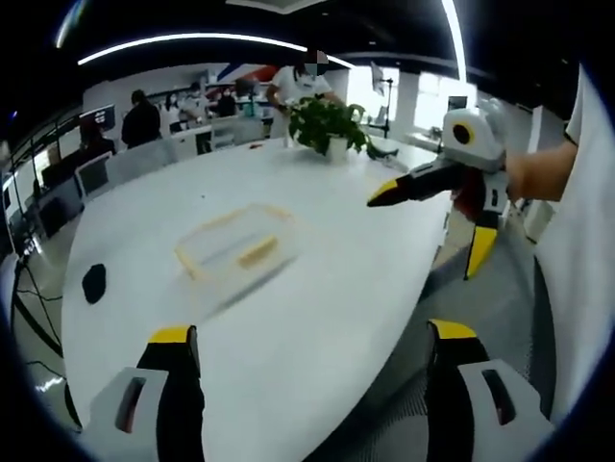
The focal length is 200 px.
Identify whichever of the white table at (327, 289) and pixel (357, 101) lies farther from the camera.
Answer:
pixel (357, 101)
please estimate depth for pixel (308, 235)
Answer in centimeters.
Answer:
41.0
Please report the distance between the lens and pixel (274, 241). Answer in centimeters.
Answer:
27.9
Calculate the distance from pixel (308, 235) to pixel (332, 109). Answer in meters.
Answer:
0.637
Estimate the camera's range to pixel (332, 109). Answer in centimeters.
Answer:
75.6
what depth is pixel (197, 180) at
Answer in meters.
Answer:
0.649
